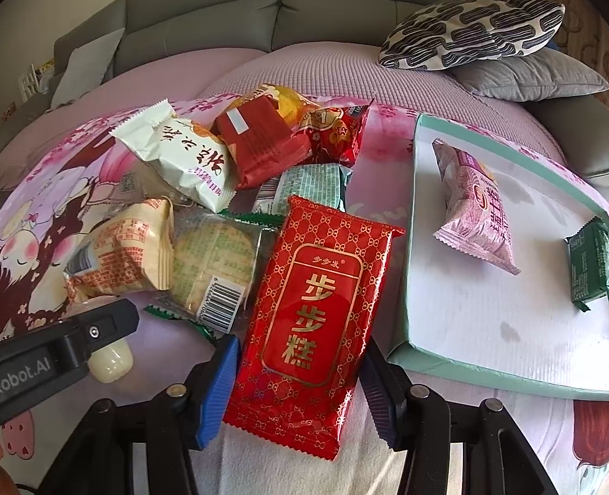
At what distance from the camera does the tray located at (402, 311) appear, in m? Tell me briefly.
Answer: The tray located at (402, 311) sits about 0.104m away.
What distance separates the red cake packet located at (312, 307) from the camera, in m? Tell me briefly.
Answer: 0.109m or so.
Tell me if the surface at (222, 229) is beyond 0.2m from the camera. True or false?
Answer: False.
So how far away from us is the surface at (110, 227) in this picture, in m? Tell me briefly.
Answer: It's 0.115m away.
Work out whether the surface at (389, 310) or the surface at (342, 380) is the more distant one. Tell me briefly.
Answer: The surface at (389, 310) is deeper.
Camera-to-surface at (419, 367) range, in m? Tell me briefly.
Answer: About 0.102m.
